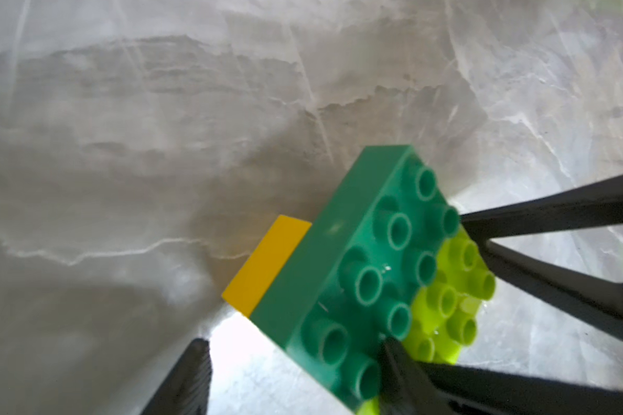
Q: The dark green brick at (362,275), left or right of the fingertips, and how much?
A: 1.8 cm to the right.
